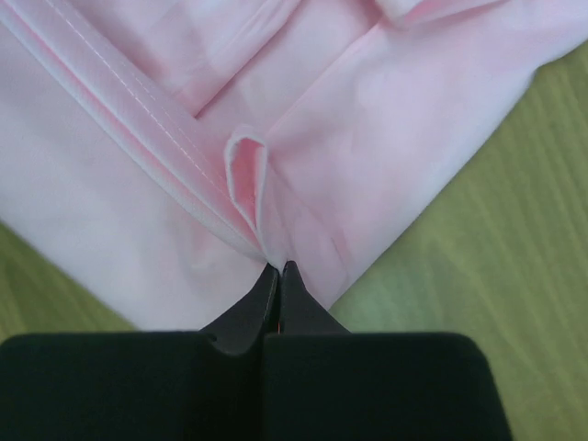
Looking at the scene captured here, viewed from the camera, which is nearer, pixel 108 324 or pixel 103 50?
pixel 103 50

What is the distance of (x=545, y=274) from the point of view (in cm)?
18.5

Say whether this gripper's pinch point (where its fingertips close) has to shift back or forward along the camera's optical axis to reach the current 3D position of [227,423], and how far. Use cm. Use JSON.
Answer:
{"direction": "back", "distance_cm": 9.9}

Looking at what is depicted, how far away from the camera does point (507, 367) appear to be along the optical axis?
192 millimetres

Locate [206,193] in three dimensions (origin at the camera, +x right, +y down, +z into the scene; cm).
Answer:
(-4.0, -1.3, 15.8)

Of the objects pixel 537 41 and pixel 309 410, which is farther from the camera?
pixel 537 41

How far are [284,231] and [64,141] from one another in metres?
0.117

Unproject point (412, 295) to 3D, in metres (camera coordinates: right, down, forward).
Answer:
(0.061, 0.038, 0.189)

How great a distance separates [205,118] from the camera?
0.182m

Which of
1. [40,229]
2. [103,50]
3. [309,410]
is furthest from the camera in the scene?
[40,229]

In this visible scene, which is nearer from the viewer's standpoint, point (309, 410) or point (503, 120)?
point (309, 410)

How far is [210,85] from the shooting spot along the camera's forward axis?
0.576ft

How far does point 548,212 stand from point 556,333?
6.5 cm

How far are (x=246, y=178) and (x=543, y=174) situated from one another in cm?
14.7

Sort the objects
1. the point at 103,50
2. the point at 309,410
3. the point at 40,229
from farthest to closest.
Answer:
the point at 40,229 → the point at 103,50 → the point at 309,410

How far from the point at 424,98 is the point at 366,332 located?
4.65 inches

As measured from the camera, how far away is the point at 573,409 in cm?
19.3

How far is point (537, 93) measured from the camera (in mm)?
174

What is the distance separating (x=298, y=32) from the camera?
0.171m

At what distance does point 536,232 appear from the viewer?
18.2 centimetres

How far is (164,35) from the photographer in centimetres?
17.1

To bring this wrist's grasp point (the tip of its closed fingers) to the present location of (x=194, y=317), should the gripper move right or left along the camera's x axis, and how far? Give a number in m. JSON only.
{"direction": "left", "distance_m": 0.048}

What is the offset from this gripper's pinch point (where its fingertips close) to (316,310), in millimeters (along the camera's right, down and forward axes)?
(11, 3, -55)

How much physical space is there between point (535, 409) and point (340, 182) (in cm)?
16.4

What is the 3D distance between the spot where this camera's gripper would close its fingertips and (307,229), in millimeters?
31

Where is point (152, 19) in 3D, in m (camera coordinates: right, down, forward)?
(-0.069, -0.097, 0.171)

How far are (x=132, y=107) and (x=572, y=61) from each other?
20.8 cm
